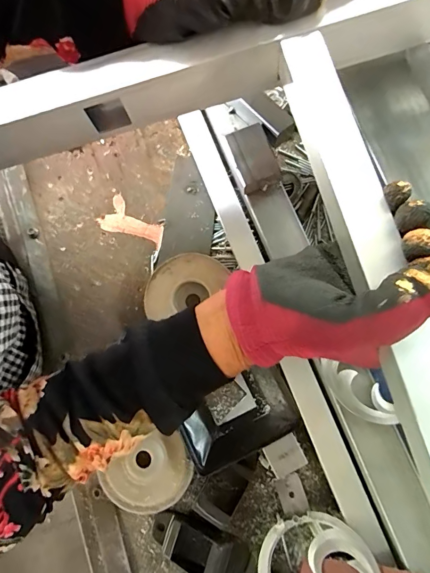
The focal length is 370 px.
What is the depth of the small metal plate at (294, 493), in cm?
34.8
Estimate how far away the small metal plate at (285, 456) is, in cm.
33.9
